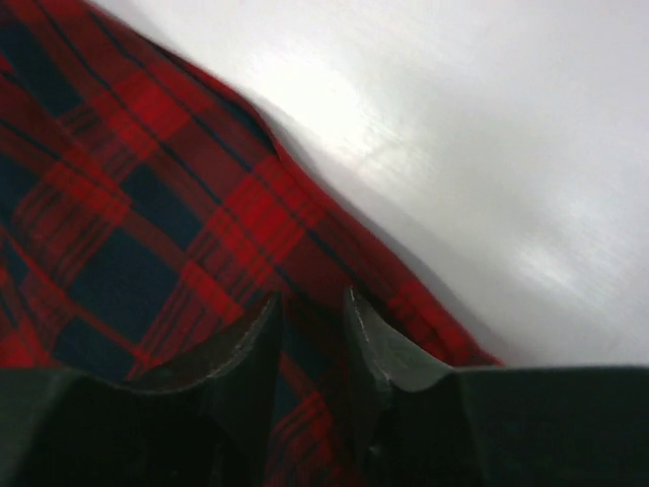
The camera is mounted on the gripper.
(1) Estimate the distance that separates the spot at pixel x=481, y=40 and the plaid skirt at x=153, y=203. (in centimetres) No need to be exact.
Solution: 16
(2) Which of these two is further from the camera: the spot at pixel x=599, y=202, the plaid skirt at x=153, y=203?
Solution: plaid skirt at x=153, y=203
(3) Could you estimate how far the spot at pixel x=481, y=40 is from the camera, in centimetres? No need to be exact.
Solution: 16
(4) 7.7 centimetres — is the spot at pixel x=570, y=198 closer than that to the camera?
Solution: No
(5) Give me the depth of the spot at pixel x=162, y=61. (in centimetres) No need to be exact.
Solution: 21
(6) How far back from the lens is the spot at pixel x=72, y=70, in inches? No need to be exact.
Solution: 8
